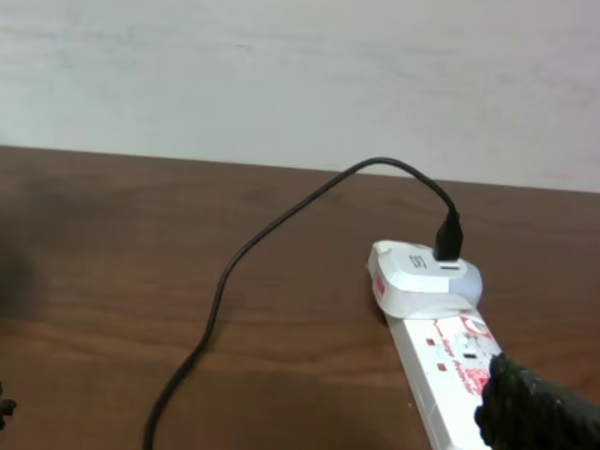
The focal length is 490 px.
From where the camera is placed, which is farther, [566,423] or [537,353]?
[537,353]

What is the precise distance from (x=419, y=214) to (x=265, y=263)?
7.93 inches

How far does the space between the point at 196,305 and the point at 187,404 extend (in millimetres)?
92

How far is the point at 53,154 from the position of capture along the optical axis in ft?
1.842

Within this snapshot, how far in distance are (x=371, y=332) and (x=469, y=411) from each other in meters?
0.096

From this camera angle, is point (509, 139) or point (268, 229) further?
point (509, 139)

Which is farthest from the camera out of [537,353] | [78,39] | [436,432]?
[78,39]

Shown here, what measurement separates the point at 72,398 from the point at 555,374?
318mm

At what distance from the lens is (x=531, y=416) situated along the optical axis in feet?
0.275

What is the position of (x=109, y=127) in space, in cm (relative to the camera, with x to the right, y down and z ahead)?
(-23.4, -12.0, 57.5)

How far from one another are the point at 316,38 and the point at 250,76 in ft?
0.273

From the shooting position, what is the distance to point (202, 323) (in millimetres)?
344

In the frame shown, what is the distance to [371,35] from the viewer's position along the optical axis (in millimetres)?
552

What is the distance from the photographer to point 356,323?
1.214 feet

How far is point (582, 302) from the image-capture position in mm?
437

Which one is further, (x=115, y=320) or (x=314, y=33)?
(x=314, y=33)

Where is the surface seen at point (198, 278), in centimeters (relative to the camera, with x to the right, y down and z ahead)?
(-8.3, 4.4, 38.9)

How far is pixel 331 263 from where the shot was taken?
0.437 meters

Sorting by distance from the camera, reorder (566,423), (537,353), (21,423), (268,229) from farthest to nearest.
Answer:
(268,229)
(537,353)
(21,423)
(566,423)

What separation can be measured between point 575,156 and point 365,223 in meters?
0.305

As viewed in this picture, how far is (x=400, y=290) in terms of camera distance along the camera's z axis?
34.6 cm

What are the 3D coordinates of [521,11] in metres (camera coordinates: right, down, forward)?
(0.230, -0.225, 0.556)

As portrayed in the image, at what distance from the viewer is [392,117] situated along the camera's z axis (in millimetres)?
599
